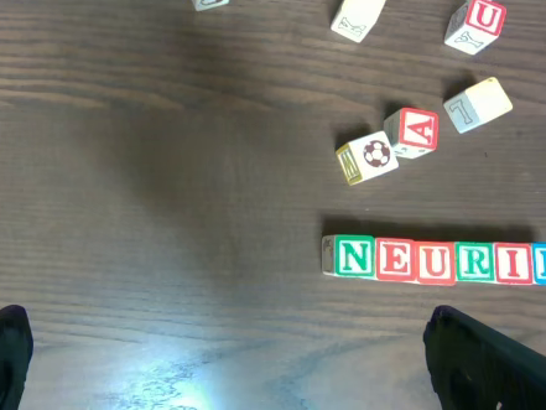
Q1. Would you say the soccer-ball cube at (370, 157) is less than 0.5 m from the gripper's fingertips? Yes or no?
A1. Yes.

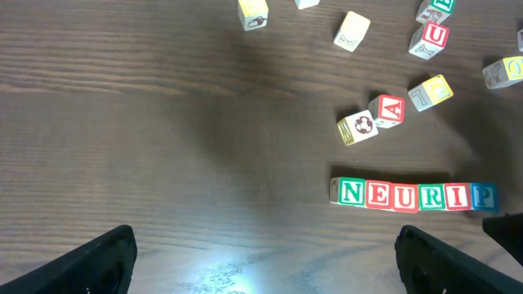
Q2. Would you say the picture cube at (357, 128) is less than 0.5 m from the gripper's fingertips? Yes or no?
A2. Yes.

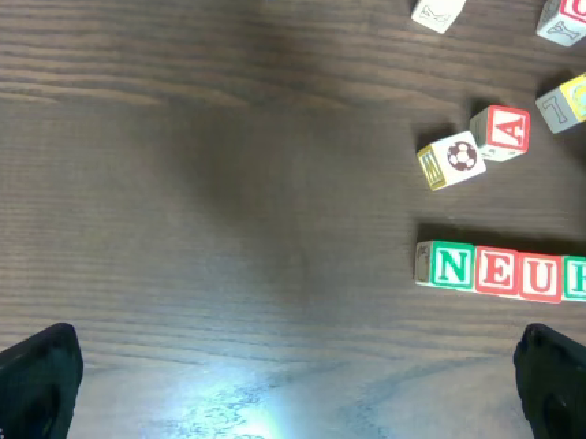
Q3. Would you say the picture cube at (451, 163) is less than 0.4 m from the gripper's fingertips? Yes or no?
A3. Yes.

